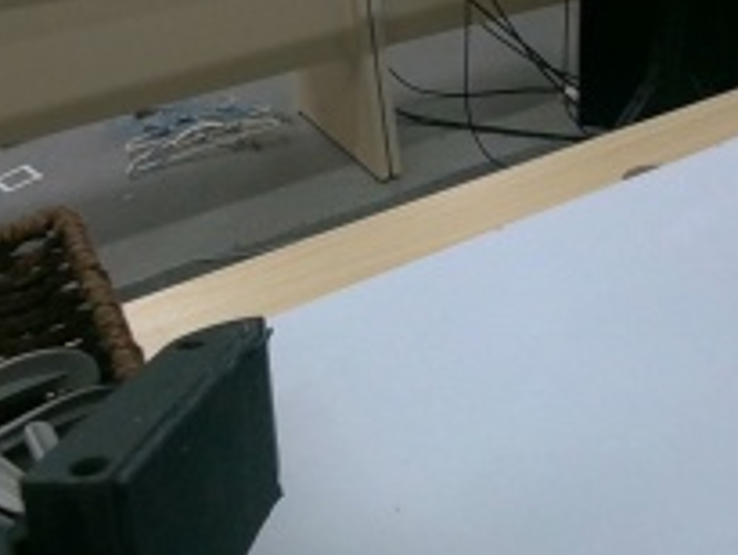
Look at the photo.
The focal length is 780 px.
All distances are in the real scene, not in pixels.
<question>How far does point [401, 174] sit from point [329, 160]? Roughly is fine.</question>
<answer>around 0.2 metres</answer>
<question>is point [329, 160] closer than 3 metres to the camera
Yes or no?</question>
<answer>yes</answer>
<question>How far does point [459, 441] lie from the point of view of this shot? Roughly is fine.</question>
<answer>around 0.4 metres</answer>
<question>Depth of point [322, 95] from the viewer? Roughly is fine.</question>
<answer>around 2.1 metres</answer>
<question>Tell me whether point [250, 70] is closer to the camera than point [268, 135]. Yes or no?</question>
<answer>yes</answer>
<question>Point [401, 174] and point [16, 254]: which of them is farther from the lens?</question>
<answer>point [401, 174]</answer>
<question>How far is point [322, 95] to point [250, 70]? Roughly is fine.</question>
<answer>around 0.4 metres</answer>
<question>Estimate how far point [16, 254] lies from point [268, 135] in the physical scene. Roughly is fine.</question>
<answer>around 1.9 metres</answer>
